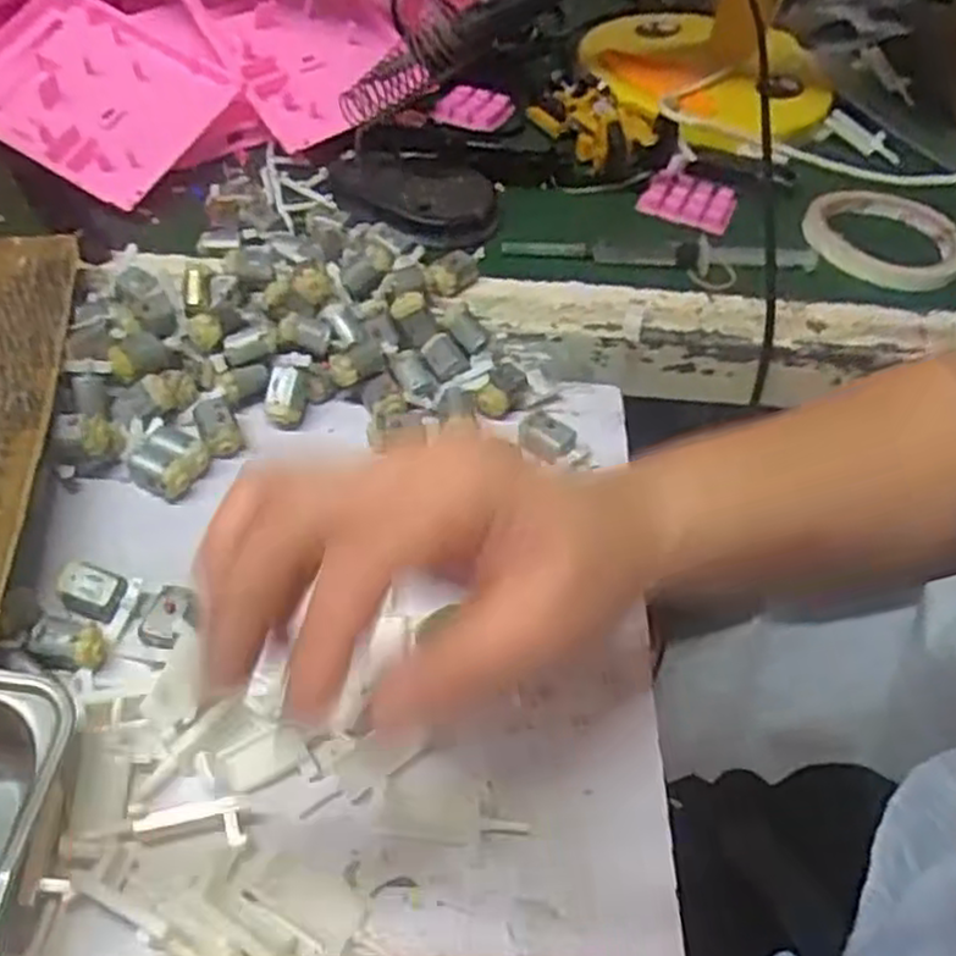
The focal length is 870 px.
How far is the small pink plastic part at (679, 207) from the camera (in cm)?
58.2
